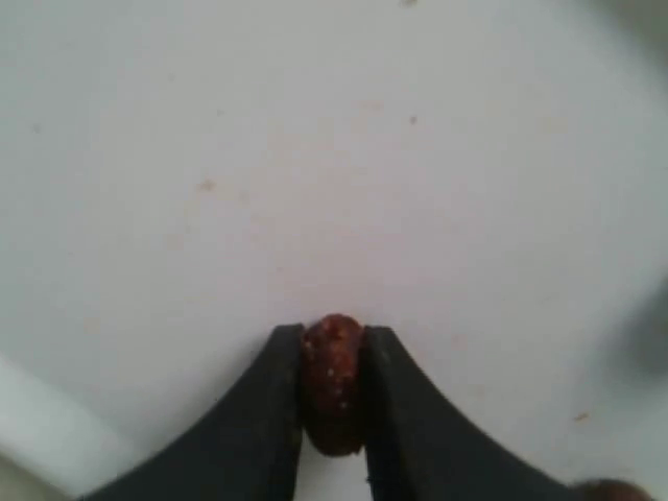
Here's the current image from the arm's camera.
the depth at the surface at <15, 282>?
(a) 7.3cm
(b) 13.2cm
(b)
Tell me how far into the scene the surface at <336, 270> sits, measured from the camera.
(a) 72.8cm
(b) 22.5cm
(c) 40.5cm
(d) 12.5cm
(d)
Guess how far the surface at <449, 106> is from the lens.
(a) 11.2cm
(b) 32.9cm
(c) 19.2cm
(a)
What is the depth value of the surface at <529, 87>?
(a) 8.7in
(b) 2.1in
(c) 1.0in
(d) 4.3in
(d)
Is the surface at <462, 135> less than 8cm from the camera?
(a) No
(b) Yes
(a)
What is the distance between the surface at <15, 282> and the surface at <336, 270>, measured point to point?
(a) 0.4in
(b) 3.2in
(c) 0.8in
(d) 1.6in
(b)
